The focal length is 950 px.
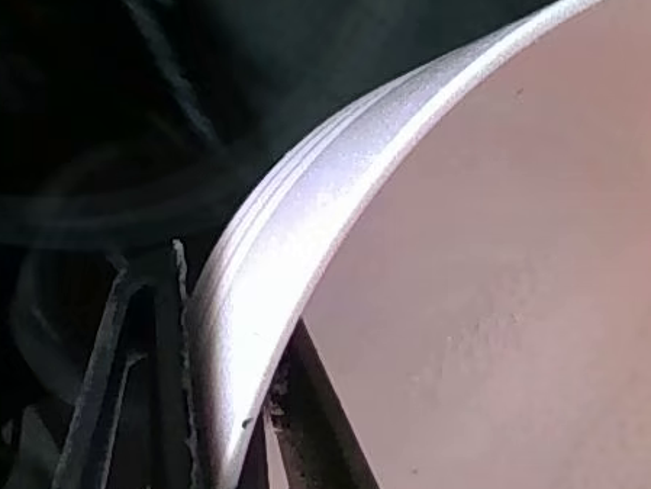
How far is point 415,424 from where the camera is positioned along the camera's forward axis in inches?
6.81

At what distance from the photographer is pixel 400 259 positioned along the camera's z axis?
16.0cm

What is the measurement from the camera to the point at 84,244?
231mm

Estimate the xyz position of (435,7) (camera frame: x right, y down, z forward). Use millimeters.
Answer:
(26, -61, 264)

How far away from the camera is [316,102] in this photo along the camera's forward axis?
0.259 m

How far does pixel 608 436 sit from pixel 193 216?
0.108 m

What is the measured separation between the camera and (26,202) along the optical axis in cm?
22.5

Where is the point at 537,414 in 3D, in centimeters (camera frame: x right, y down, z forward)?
(3.7, 3.1, 18.3)

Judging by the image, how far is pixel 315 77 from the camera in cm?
25.8

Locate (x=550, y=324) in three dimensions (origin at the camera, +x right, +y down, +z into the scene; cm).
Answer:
(3.8, 1.4, 17.9)

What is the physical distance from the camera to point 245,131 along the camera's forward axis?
0.248 meters

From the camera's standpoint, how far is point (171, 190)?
23.9 cm

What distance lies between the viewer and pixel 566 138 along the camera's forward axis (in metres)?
0.162
